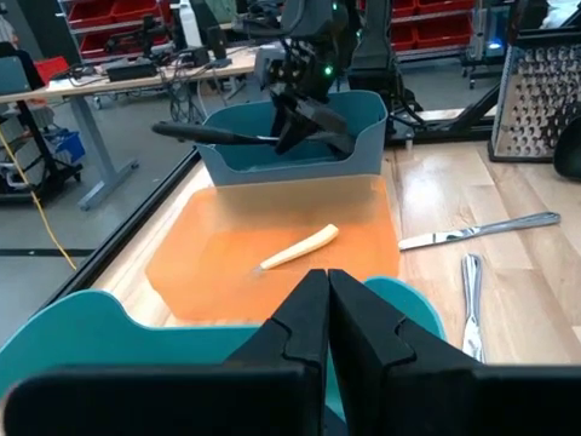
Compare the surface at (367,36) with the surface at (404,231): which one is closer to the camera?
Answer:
The closer one is the surface at (404,231).
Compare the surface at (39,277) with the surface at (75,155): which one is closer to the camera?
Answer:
The closer one is the surface at (39,277).
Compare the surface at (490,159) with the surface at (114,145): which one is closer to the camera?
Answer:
The closer one is the surface at (490,159).
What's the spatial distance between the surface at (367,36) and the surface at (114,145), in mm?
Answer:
approx 3571 mm
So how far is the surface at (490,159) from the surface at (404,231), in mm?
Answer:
250 mm or so.
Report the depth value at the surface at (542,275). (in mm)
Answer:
Estimated at 405 mm.
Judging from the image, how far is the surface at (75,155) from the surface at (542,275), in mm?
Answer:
I get 3547 mm.
